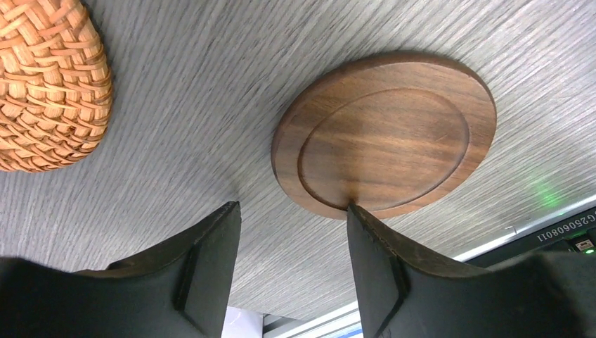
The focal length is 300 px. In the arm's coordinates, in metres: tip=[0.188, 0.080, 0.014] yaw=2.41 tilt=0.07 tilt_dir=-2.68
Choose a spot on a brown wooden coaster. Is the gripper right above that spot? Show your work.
Brown wooden coaster: at (382, 141)
Spot straight below the gripper: (292, 197)
Error right in the picture ≈ 0.036 m
Error up in the picture ≈ 0.042 m
Picture right, in the arm's axes = (cos(yaw), sin(yaw)) = (cos(2.41), sin(2.41)) = (-0.744, 0.668)
Picture up, in the arm's axes = (-sin(yaw), cos(yaw)) = (-0.668, -0.744)
Move = error right · picture right + error up · picture up = 0.036 · (-0.744, 0.668) + 0.042 · (-0.668, -0.744) = (-0.055, -0.007) m
Target = tip + move = (0.188, 0.080) + (-0.055, -0.007) = (0.133, 0.073) m
Distance to move = √((-0.055)² + (-0.007)²) = 0.055 m
Lined up (within 0.02 m)? 0.055 ≥ 0.02, so no
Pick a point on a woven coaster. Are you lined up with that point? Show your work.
Woven coaster: at (48, 77)
Spot straight below the gripper: (292, 197)
Error right in the picture ≈ -0.074 m
Error up in the picture ≈ 0.073 m
Picture right, in the arm's axes = (cos(yaw), sin(yaw)) = (cos(2.41), sin(2.41)) = (-0.744, 0.668)
Picture up, in the arm's axes = (-sin(yaw), cos(yaw)) = (-0.668, -0.744)
Move = error right · picture right + error up · picture up = -0.074 · (-0.744, 0.668) + 0.073 · (-0.668, -0.744) = (0.006, -0.104) m
Target = tip + move = (0.188, 0.080) + (0.006, -0.104) = (0.194, -0.024) m
Distance to move = √(0.006² + (-0.104)²) = 0.104 m
Lined up (within 0.02 m)? 0.104 ≥ 0.02, so no
